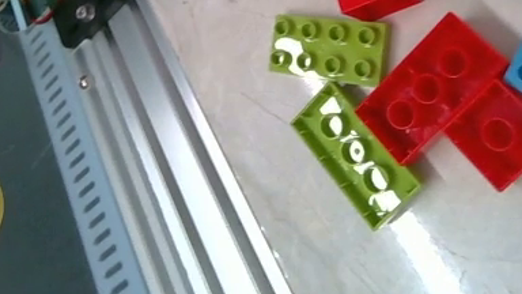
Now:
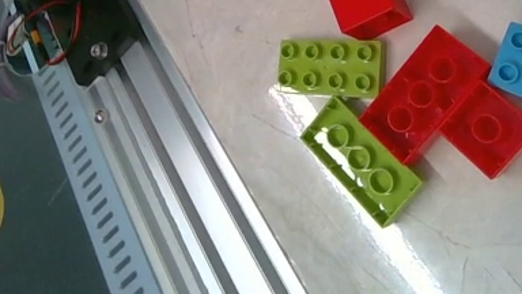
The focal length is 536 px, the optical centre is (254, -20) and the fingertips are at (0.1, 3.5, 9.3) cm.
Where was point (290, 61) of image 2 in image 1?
[284, 39]
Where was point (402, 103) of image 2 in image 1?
[405, 97]
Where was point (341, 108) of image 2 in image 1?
[337, 95]
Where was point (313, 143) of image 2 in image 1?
[304, 131]
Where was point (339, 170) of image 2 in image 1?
[330, 163]
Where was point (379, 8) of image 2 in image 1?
out of view
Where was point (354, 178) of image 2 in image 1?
[346, 173]
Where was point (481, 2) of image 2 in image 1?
out of view
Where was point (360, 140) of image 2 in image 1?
[356, 133]
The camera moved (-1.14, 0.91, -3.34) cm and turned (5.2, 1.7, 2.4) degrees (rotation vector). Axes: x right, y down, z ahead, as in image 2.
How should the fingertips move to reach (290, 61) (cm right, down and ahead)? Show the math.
Match in image 1: (284, 39)
Lens distortion: small
With the camera's turn undone = (284, 39) rotated by (-5.2, -1.7, -2.4) degrees = (272, 88)
Disparity in y = 88 − 61 = 27 px
Pixels from centre = 88 − (-20) = 108 px
Depth = (focal length × move down − pixels from centre × move ahead) ÷ disparity = (536 × 0.91 − 108 × (-3.34)) ÷ 27 = (487.76 − (-360.72)) ÷ 27 = 848.48 ÷ 27 = 31.4 cm
Right of the camera = (x − centre x) × depth ÷ focal length = (290 − 254) × 31.4 ÷ 536 = 2.1 cm
Down from the camera = (y − centre y) × depth ÷ focal length = (61 − (-20)) × 31.4 ÷ 536 = 4.7 cm
Offset = (right, down, depth) − fingertips = (2.1, 4.7, 31.4) − (0.1, 3.5, 9.3) = (2.0, 1.2, 22.1) cm
Between the fingers? no
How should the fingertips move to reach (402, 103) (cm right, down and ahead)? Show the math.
Match in image 1: (405, 97)
Lens distortion: small
With the camera's turn undone = (405, 97) rotated by (-5.2, -1.7, -2.4) degrees = (397, 142)
Disparity in y = 142 − 103 = 39 px
Pixels from centre = 142 − (-20) = 162 px
Depth = (focal length × move down − pixels from centre × move ahead) ÷ disparity = (536 × 0.91 − 162 × (-3.34)) ÷ 39 = (487.76 − (-541.08)) ÷ 39 = 1028.84 ÷ 39 = 26.4 cm
Right of the camera = (x − centre x) × depth ÷ focal length = (402 − 254) × 26.4 ÷ 536 = 7.3 cm
Down from the camera = (y − centre y) × depth ÷ focal length = (103 − (-20)) × 26.4 ÷ 536 = 6.1 cm
Offset = (right, down, depth) − fingertips = (7.3, 6.1, 26.4) − (0.1, 3.5, 9.3) = (7.2, 2.6, 17.1) cm
Between the fingers? no
